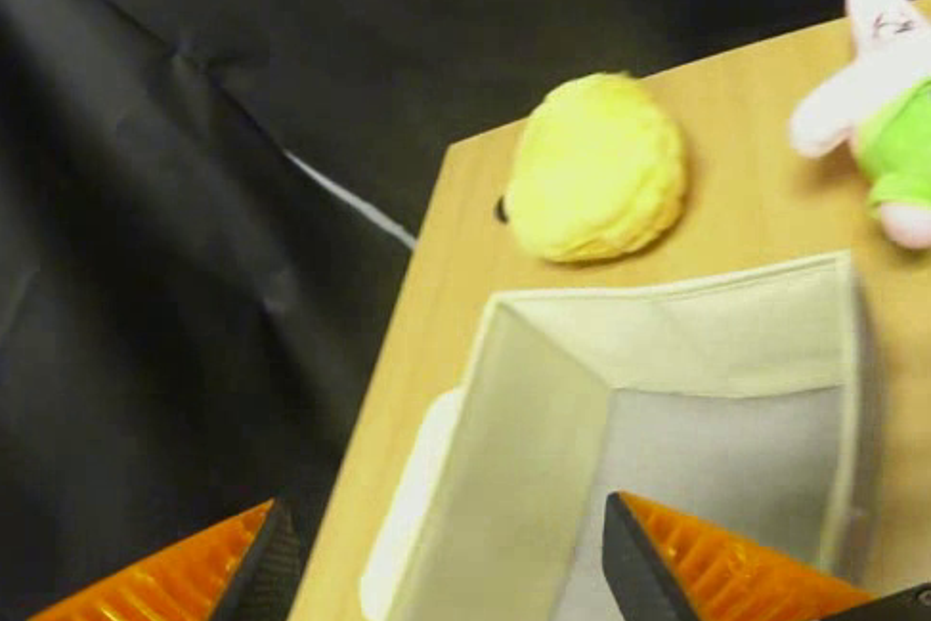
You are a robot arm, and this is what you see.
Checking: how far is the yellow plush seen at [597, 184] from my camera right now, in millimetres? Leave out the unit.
449
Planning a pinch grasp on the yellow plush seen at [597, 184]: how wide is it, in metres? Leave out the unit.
0.136
